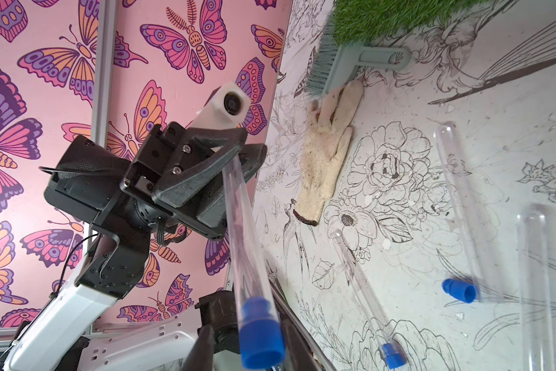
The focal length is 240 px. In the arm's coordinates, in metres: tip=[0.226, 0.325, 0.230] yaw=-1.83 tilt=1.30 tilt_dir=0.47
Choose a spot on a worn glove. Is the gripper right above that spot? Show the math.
Worn glove: pixel (325, 154)
Going straight down, the gripper lands at: (532, 322)
Offset right in the image: about -0.166 m
Offset up in the image: about 0.208 m
Image right, in the arm's axes = (cos(yaw), sin(yaw)) = (cos(-1.83), sin(-1.83)) = (-0.256, -0.967)
Image up, in the arm's axes = (-sin(yaw), cos(yaw)) = (0.967, -0.256)
Move = offset right * image right + offset up * image up = -0.166 * (-0.256, -0.967) + 0.208 * (0.967, -0.256) = (0.244, 0.107) m
Goal = tip + move = (0.226, 0.325) + (0.244, 0.107) = (0.470, 0.432) m
Distance to move = sqrt(0.244^2 + 0.107^2) = 0.266 m
Lined up (within 0.02 m)? 0.266 >= 0.02, so no
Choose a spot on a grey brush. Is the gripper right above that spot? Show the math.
Grey brush: pixel (347, 60)
Going straight down, the gripper lands at: (532, 322)
Offset right in the image: about -0.105 m
Offset up in the image: about 0.328 m
Image right, in the arm's axes = (cos(yaw), sin(yaw)) = (cos(-1.83), sin(-1.83)) = (-0.256, -0.967)
Image up, in the arm's axes = (-sin(yaw), cos(yaw)) = (0.967, -0.256)
Move = offset right * image right + offset up * image up = -0.105 * (-0.256, -0.967) + 0.328 * (0.967, -0.256) = (0.344, 0.018) m
Goal = tip + move = (0.226, 0.325) + (0.344, 0.018) = (0.570, 0.343) m
Distance to move = sqrt(0.344^2 + 0.018^2) = 0.344 m
Lined up (within 0.02 m)? 0.344 >= 0.02, so no
